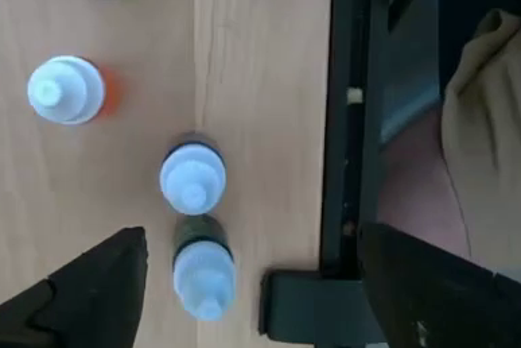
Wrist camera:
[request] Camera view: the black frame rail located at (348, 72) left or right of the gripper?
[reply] To reach the black frame rail located at (348, 72), the hand has to go right.
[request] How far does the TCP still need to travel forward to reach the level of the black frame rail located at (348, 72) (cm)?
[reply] Only counting the approach direction, the black frame rail located at (348, 72) is forward of the fingertip plane by 4.8 cm.
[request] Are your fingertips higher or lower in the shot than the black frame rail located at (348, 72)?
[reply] In the shot, the fingertips appear lower than the black frame rail located at (348, 72).
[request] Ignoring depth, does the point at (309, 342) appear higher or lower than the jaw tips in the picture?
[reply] The point at (309, 342) is lower in the picture.
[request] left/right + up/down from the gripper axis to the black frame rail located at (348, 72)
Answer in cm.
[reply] The in-plane displacement from the gripper axis to the black frame rail located at (348, 72) amounts to 3.5 cm to the right and 3.3 cm up.
